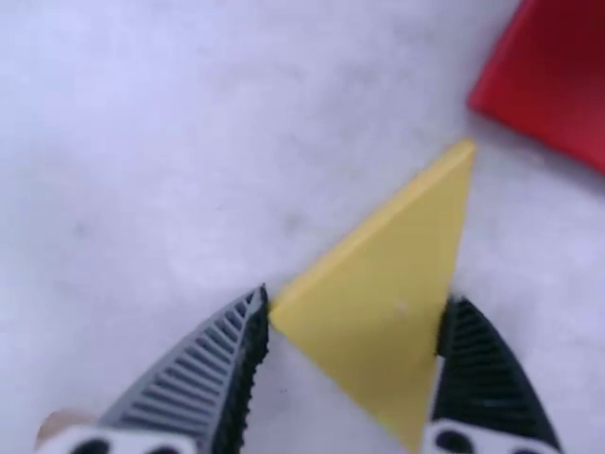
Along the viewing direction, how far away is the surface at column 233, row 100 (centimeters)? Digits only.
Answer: 10.2
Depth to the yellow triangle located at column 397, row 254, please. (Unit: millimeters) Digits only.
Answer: 108
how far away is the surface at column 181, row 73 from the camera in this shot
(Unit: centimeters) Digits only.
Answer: 10.1
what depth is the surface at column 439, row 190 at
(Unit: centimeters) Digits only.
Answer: 10.3
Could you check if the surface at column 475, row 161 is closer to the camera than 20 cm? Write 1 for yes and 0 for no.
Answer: 1
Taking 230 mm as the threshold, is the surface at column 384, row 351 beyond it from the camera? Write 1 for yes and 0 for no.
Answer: 0
